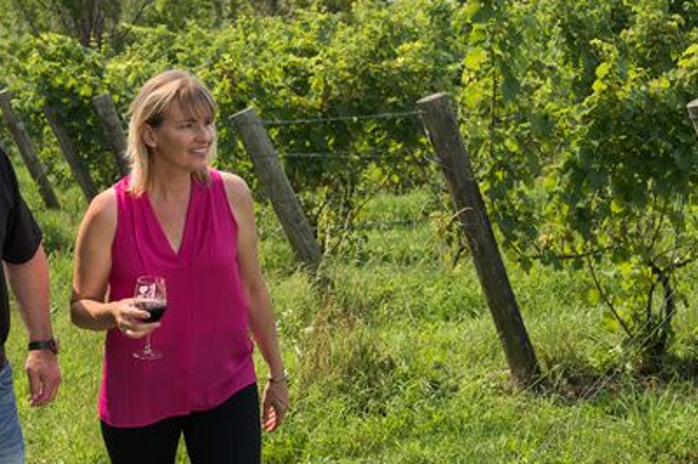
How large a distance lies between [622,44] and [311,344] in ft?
7.41

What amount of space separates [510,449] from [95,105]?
7.13m

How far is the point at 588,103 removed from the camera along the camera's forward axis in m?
6.30

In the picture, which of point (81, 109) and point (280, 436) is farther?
point (81, 109)

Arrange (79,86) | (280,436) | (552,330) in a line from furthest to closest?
(79,86) > (552,330) > (280,436)

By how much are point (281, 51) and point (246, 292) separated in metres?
7.64

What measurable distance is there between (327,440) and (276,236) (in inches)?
213

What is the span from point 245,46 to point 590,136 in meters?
6.38

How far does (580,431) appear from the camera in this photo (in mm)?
5466

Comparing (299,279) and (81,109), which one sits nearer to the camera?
(299,279)

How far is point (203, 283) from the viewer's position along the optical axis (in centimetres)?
380

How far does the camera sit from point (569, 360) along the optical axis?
21.6ft

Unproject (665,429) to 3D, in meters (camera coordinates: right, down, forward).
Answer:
(1.26, 0.79, 5.32)

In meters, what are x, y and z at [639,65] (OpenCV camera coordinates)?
(1.52, -0.87, 6.97)

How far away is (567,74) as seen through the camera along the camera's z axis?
23.3 ft

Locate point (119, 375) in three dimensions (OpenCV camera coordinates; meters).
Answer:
(-0.63, 0.40, 3.84)

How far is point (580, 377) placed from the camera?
649 centimetres

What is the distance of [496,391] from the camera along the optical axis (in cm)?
639

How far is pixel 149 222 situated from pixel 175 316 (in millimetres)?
277

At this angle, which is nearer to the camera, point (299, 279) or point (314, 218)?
point (299, 279)

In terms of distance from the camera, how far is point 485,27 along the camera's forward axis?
273 inches

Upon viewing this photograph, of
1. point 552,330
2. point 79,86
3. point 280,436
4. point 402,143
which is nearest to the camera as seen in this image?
point 280,436

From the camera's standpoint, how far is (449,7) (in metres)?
10.2
